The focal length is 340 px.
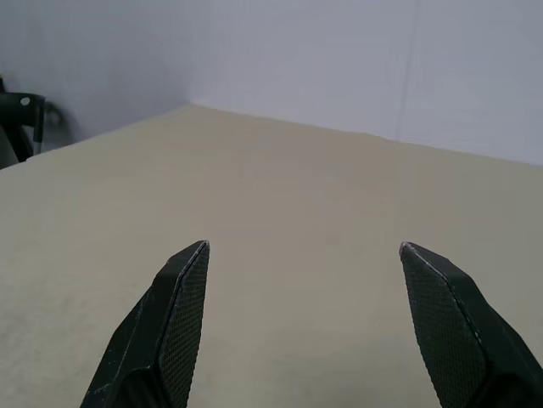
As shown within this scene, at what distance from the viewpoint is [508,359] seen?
62 mm

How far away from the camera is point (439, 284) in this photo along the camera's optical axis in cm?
8.0

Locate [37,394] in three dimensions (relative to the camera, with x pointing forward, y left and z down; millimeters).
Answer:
(206, 140, 118)

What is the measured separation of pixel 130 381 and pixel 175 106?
878 mm

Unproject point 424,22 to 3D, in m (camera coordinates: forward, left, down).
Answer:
(0.494, -0.236, -0.266)

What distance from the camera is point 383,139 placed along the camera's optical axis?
0.584 m

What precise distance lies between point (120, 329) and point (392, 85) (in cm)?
59.0

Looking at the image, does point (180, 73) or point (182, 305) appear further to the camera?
point (180, 73)

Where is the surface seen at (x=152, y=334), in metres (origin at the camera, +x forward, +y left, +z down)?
(0.067, 0.022, 0.026)

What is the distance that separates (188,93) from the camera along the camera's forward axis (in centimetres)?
83.9

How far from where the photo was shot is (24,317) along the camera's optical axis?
0.264 m

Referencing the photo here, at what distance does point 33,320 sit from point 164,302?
25.4cm

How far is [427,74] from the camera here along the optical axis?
1.716 feet

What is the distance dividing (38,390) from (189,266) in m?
0.199

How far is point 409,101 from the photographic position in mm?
555

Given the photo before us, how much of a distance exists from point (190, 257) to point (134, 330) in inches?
0.99

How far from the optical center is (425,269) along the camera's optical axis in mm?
87

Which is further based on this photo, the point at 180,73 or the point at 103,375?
the point at 180,73

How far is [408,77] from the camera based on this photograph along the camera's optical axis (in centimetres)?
54.0

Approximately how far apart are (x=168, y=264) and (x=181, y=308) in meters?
0.014

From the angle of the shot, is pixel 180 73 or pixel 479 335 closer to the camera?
pixel 479 335
